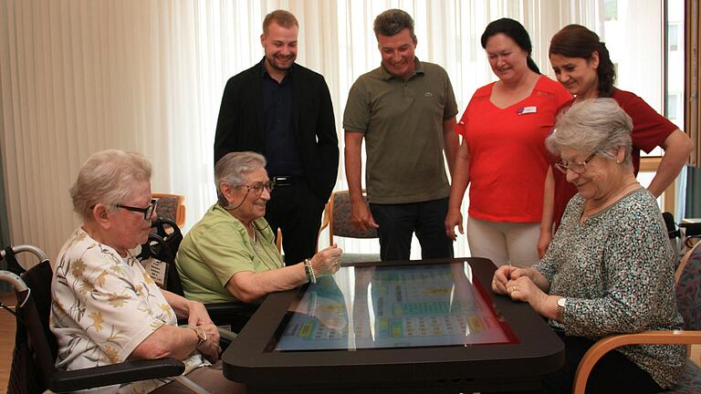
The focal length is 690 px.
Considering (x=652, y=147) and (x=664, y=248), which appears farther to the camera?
(x=652, y=147)

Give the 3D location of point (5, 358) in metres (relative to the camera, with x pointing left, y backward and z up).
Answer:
(2.03, -4.10, -0.96)

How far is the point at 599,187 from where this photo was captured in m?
1.89

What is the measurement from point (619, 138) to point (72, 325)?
1492mm

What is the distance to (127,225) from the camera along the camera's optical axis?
1.81 m

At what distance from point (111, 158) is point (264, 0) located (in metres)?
3.58

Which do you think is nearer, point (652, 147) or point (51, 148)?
point (652, 147)

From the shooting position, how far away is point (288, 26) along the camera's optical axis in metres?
3.15

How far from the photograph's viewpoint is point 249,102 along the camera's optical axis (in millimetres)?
3229

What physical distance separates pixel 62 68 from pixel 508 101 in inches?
158

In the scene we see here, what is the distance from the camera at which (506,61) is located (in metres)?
2.80

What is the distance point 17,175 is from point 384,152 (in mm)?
3828

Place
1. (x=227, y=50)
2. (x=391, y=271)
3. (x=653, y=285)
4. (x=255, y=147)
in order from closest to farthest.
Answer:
(x=653, y=285)
(x=391, y=271)
(x=255, y=147)
(x=227, y=50)

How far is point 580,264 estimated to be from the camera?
1.88 m

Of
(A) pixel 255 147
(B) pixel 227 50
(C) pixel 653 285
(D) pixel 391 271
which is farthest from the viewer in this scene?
(B) pixel 227 50

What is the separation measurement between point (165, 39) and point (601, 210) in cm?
419

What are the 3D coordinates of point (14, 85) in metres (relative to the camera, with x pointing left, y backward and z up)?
(2.72, -5.61, 0.90)

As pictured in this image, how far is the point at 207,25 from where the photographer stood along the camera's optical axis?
17.2 ft

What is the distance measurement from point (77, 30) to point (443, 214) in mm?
3654

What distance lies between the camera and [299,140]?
3.25 m

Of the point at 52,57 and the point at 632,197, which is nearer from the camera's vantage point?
the point at 632,197

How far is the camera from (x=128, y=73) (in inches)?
213

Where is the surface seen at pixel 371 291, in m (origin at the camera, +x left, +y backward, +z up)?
(-0.06, -2.07, -0.28)
